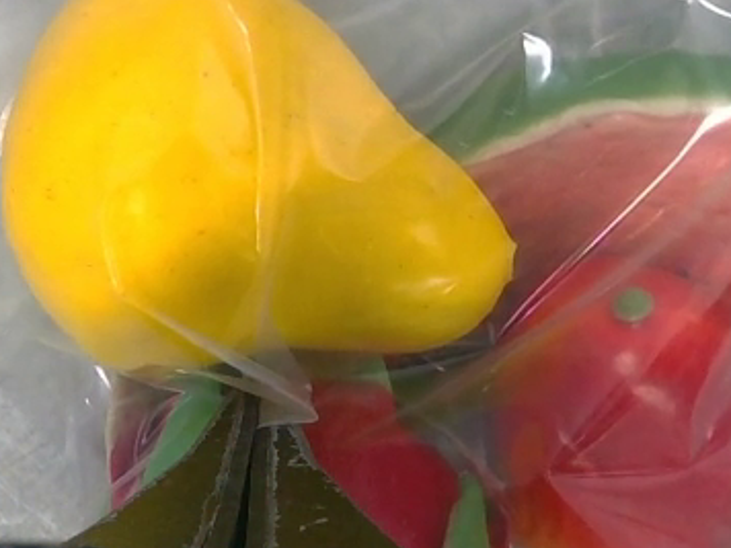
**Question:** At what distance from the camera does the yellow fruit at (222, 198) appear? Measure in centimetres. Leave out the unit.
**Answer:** 12.3

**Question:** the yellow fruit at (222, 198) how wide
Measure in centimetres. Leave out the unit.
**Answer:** 7.6

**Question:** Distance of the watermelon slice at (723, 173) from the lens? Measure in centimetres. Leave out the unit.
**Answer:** 19.4

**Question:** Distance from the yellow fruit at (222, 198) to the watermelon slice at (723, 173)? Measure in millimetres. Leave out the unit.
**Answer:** 136

